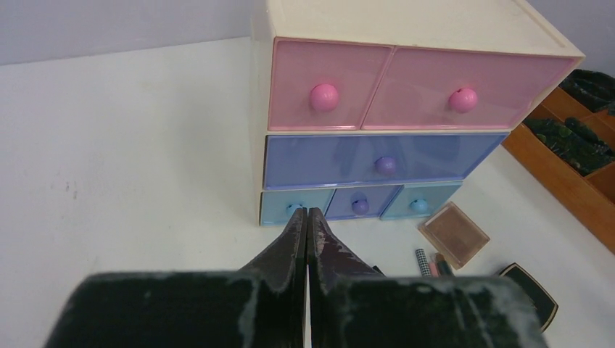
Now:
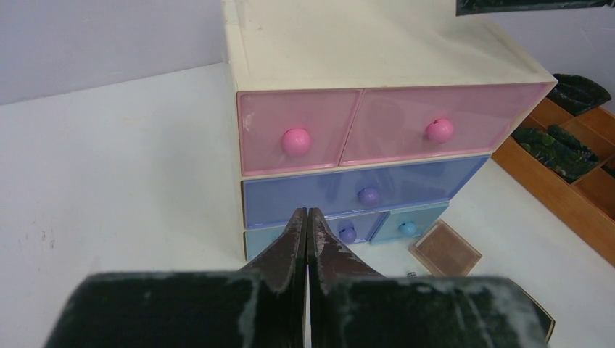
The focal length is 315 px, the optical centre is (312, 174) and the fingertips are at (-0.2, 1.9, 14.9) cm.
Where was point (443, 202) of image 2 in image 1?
[456, 181]
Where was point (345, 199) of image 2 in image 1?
[361, 167]
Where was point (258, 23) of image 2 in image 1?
out of view
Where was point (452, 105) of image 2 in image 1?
[478, 74]
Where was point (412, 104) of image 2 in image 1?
[439, 68]
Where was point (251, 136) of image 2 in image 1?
[281, 88]
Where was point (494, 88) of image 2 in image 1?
[521, 59]
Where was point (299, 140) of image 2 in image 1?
[327, 96]
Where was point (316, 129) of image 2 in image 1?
[344, 86]
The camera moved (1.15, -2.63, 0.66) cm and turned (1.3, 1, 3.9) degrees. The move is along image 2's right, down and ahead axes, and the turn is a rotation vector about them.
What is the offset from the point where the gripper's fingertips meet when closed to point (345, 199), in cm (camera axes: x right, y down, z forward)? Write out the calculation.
Same point in image 1: (361, 167)
Lens distortion: small
Without the rotation = (361, 167) rotated by (-1.3, -1, -3.9) degrees = (355, 171)
Disparity in y = 171 − 199 = -28 px
Pixels from centre = 171 − 174 = -3 px
Depth = (focal length × move down − pixels from centre × move ahead) ÷ disparity = (315 × (-2.63) − (-3) × 0.66) ÷ (-28) = (-828.45 − (-1.98)) ÷ (-28) = -826.47 ÷ (-28) = 29.5 cm
Right of the camera = (x − centre x) × depth ÷ focal length = (345 − 312) × 29.5 ÷ 315 = 3.1 cm
Down from the camera = (y − centre y) × depth ÷ focal length = (199 − 174) × 29.5 ÷ 315 = 2.3 cm
Offset = (right, down, depth) − fingertips = (3.1, 2.3, 29.5) − (-0.2, 1.9, 14.9) = (3.3, 0.4, 14.6) cm
Would the fingertips close on that exact spot? no
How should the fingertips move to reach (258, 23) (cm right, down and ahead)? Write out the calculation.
Same point in image 1: out of view, so can't triangulate
Depth by eye ≈ 21.7 cm
Right of the camera = (x − centre x) × depth ÷ focal length = (258 − 312) × 21.7 ÷ 315 = -3.7 cm
Down from the camera = (y − centre y) × depth ÷ focal length = (23 − 174) × 21.7 ÷ 315 = -10.4 cm
Offset = (right, down, depth) − fingertips = (-3.7, -10.4, 21.7) − (-0.2, 1.9, 14.9) = (-3.5, -12.3, 6.8) cm
Would the fingertips close on that exact spot? no
